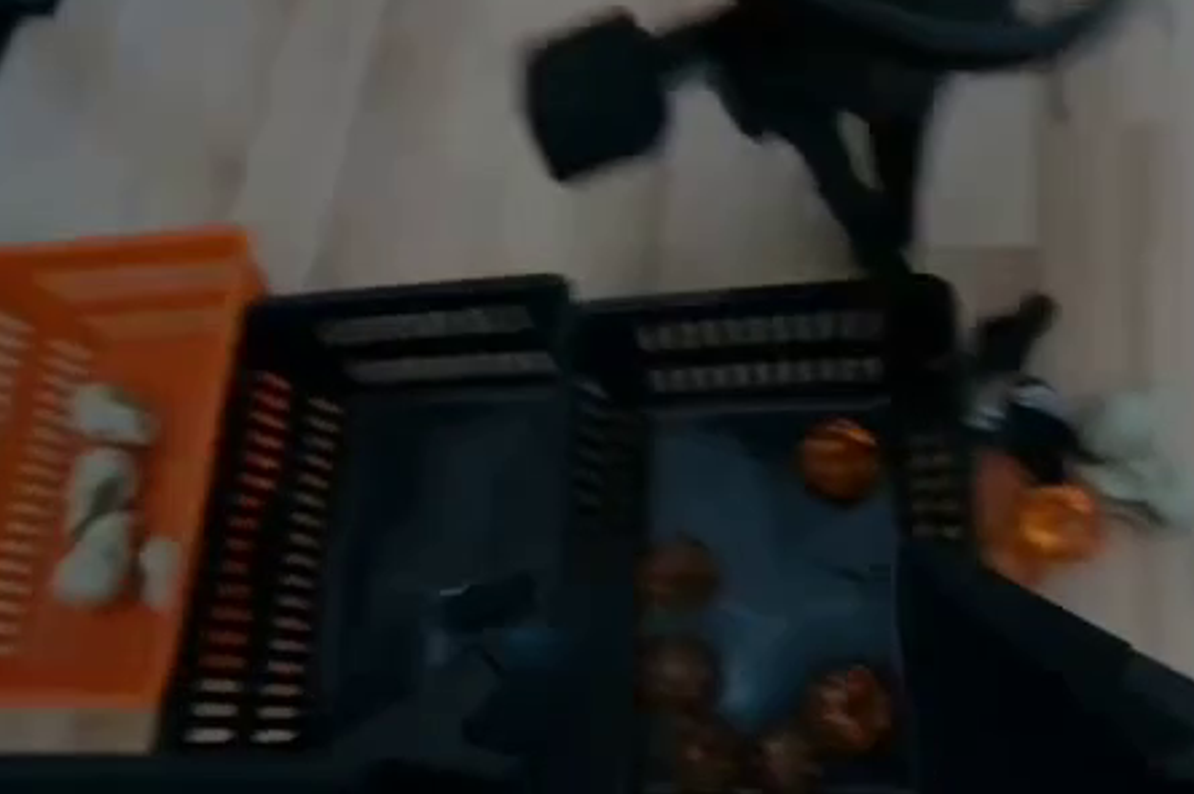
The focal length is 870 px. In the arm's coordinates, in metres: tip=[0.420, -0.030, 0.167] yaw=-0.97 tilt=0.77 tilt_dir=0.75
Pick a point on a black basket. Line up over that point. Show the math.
Black basket: pixel (393, 476)
Going straight down, the gripper lands at: (800, 709)
Offset right in the picture ≈ -0.138 m
Offset up in the picture ≈ 0.080 m
Picture right, in the arm's axes = (cos(yaw), sin(yaw)) = (cos(-0.97), sin(-0.97)) = (0.565, -0.825)
Picture up, in the arm's axes = (-sin(yaw), cos(yaw)) = (0.825, 0.565)
Move = offset right × picture right + offset up × picture up = -0.138 × (0.565, -0.825) + 0.080 × (0.825, 0.565) = (-0.012, 0.159) m
New position = tip + move = (0.420, -0.030) + (-0.012, 0.159) = (0.408, 0.129) m
Distance to move = √((-0.012)² + 0.159²) = 0.159 m
Lined up before the move (within 0.02 m)? 0.159 ≥ 0.02, so no
